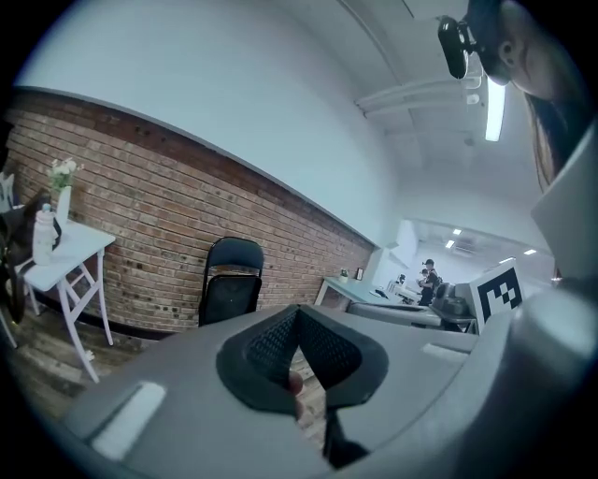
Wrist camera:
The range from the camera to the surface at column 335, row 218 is 143.7 centimeters.
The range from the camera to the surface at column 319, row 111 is 94.0 centimeters.
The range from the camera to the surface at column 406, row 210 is 228.6 centimeters.
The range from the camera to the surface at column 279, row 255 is 121.1 centimeters.
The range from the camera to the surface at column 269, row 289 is 122.3 centimeters.
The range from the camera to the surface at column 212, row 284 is 73.4 centimeters.
